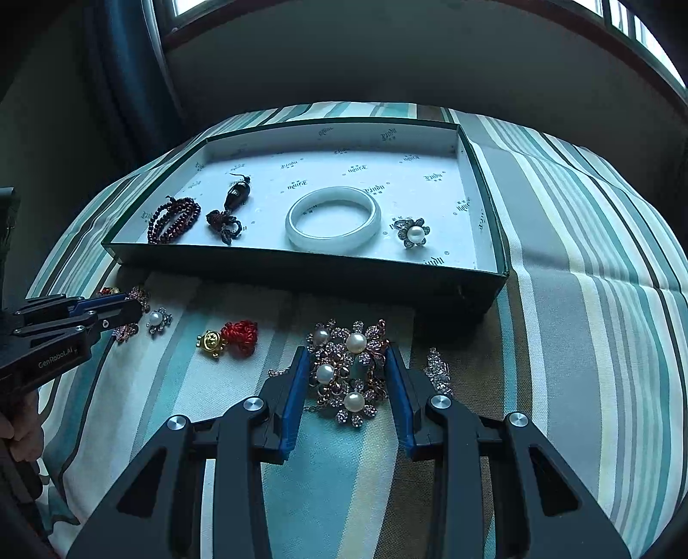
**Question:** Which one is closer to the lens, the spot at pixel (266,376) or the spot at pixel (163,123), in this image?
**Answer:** the spot at pixel (266,376)

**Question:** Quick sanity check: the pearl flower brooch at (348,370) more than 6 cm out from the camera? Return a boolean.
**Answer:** true

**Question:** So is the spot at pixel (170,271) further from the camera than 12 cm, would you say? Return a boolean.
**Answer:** true

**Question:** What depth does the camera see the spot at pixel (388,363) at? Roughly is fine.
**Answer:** about 11 cm

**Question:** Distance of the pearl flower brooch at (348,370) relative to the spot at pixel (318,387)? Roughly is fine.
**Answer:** about 2 cm

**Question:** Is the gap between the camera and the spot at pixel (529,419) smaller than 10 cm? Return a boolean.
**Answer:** true

